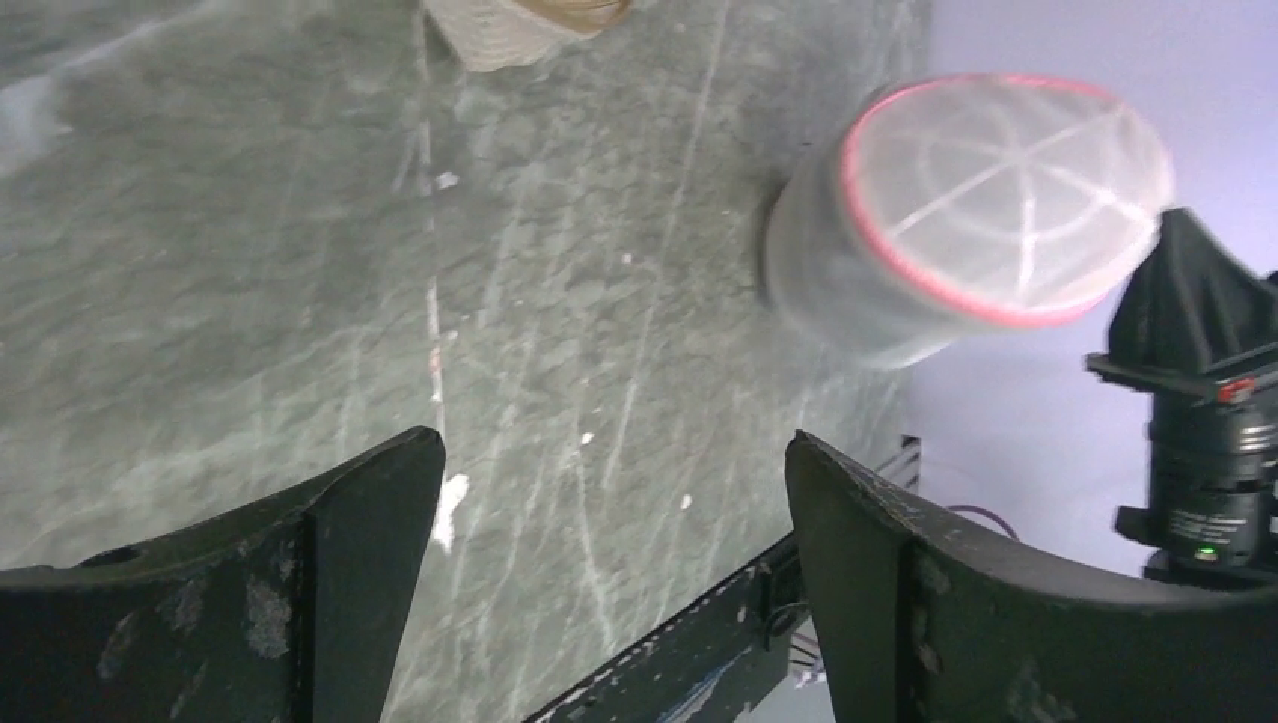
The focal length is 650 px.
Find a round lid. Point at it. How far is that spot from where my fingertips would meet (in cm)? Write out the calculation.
Where the fingertips would meet: pixel (610, 442), depth ≈ 14.9 cm
Round lid: pixel (1004, 169), depth ≈ 31.2 cm
Ahead = object depth − fingertip depth = 31.2 − 14.9 = 16.3 cm
Right of the fingertips ≈ 18.4 cm
Down from the fingertips ≈ -11.2 cm
Total distance = √(ahead² + right² + down²) = √(16.3² + 18.4² + (-11.2)²) = 27.0 cm
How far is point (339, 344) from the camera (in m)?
0.23
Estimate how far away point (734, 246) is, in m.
0.42
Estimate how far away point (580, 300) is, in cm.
31.6
